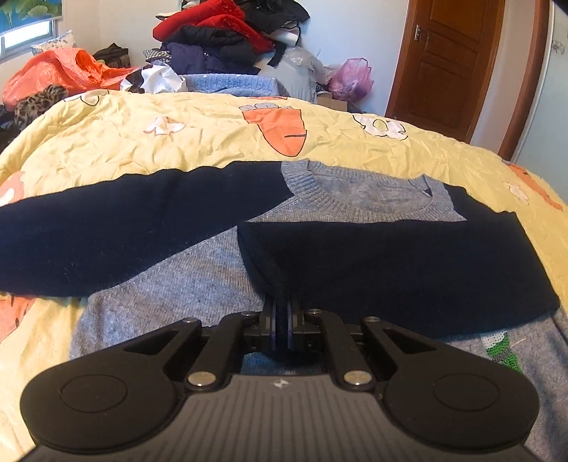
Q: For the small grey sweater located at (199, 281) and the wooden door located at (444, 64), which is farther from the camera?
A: The wooden door is further.
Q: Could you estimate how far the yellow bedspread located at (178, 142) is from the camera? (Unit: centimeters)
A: About 28.6 centimetres.
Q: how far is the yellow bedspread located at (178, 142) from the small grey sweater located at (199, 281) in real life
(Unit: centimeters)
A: 19.9 centimetres
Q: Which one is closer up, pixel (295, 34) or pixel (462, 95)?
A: Pretty sure it's pixel (295, 34).
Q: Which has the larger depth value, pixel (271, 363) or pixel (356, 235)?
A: My answer is pixel (356, 235).
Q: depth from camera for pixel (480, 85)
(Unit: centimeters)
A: The camera is 153.7 centimetres from pixel (480, 85).
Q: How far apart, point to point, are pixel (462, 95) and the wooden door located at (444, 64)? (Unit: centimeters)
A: I'd say 33.2 centimetres.
